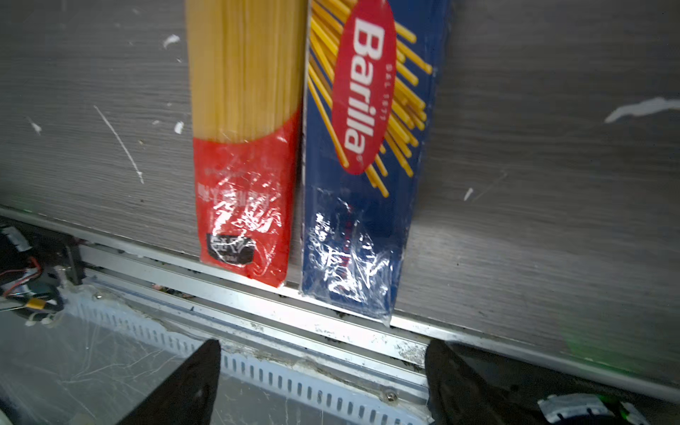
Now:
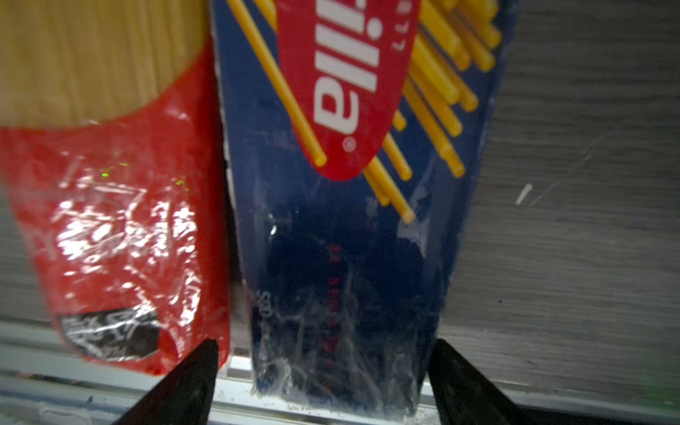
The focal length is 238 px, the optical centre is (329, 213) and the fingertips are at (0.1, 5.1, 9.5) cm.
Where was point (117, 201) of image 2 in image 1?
[248, 179]
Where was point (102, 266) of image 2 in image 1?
[234, 211]
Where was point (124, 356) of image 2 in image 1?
[235, 263]
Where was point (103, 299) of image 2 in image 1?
[231, 228]
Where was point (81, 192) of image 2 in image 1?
[234, 172]
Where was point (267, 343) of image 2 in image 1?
[311, 258]
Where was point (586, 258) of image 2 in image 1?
[512, 239]
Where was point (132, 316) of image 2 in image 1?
[245, 241]
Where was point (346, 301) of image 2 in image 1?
[356, 239]
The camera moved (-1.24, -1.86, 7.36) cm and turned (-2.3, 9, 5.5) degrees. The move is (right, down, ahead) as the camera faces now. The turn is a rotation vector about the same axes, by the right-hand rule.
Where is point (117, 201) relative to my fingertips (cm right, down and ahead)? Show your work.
In image 1: (248, 179)
Lens distortion: small
Corrected for the turn = (248, 179) rotated by (2.3, -9, -5.5) degrees = (199, 177)
Disparity in x = 199 - 117 = 82 px
Pixels from centre = 199 - 329 = -130 px
Depth = (focal length * move right - pixels from centre * move ahead) / disparity = (238 * (-1.24) - (-130) * 7.36) / 82 = (-295.12 - (-956.8)) / 82 = 661.68 / 82 = 8.1 cm
Right of the camera = (x - centre x) * depth / focal length = (117 - 329) * 8.1 / 238 = -7.2 cm
Down from the camera = (y - centre y) * depth / focal length = (201 - 213) * 8.1 / 238 = -0.4 cm
Offset = (right, down, depth) - fingertips = (-7.2, -0.4, 8.1) - (0.1, 5.1, 9.5) = (-7.3, -5.5, -1.4) cm
Between the fingers? no
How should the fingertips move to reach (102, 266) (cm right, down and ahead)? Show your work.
In image 1: (234, 211)
Lens distortion: small
Corrected for the turn = (234, 211) rotated by (2.3, -9, -5.5) degrees = (187, 213)
Disparity in x = 187 - 102 = 85 px
Pixels from centre = 187 - 329 = -142 px
Depth = (focal length * move right - pixels from centre * move ahead) / disparity = (238 * (-1.24) - (-142) * 7.36) / 85 = (-295.12 - (-1045.12)) / 85 = 750 / 85 = 8.8 cm
Right of the camera: about -8.4 cm
Down from the camera: about 1.8 cm
Offset = (right, down, depth) - fingertips = (-8.4, 1.8, 8.8) - (0.1, 5.1, 9.5) = (-8.5, -3.3, -0.7) cm
Between the fingers? no
